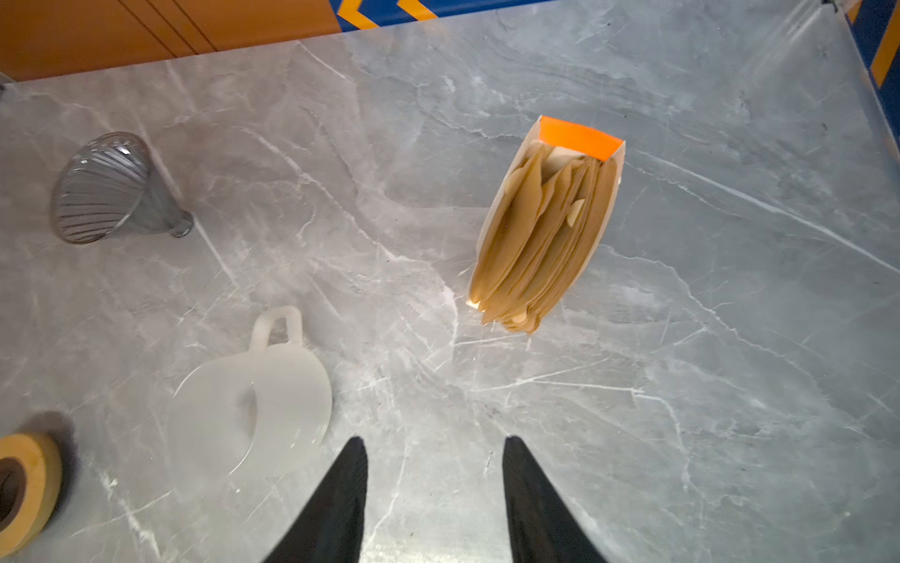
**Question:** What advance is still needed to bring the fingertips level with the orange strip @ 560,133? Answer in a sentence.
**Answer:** The axial distance from the jaws to the orange strip @ 560,133 is 15.5 centimeters.

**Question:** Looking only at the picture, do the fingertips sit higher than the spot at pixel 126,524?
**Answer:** Yes.

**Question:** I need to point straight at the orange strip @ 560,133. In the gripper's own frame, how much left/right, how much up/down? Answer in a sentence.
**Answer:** In the gripper's frame, pointing the fingers straight at the orange strip @ 560,133 calls for a shift of 8.0 centimeters to the right and 7.1 centimeters up.

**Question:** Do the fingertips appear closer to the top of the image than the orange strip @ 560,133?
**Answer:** No.

